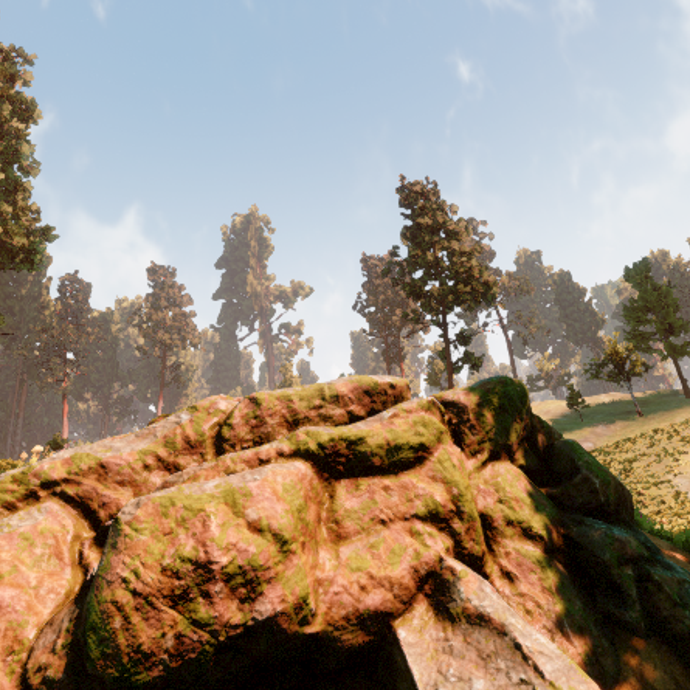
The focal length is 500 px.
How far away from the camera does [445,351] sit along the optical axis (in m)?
37.3

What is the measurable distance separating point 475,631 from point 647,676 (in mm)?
2200

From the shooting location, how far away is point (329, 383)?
726cm

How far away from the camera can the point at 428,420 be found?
656cm

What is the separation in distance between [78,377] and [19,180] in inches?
1788

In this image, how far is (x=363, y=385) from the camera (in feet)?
23.8

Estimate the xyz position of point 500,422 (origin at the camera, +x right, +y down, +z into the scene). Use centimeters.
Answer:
(235, 113, 737)

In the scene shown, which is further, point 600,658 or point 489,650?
point 600,658

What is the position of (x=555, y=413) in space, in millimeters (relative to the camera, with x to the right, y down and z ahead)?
(22228, 6998, 51060)

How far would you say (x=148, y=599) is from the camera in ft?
15.2

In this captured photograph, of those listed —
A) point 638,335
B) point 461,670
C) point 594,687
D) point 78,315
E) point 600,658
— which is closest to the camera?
point 594,687

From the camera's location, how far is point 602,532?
6.52 meters

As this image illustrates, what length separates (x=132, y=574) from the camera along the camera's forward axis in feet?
15.4

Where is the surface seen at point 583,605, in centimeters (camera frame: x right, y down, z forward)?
(289, 309, 605)

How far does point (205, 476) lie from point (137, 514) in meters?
0.85

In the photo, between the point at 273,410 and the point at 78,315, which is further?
the point at 78,315

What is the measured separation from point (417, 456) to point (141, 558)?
319cm

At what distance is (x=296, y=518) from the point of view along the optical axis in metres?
5.36

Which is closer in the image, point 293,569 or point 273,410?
point 293,569

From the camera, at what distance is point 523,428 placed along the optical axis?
786cm

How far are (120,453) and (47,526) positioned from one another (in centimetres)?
100

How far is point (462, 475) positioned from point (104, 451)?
447 cm

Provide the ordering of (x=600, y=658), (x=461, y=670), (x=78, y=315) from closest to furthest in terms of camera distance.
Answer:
1. (x=461, y=670)
2. (x=600, y=658)
3. (x=78, y=315)
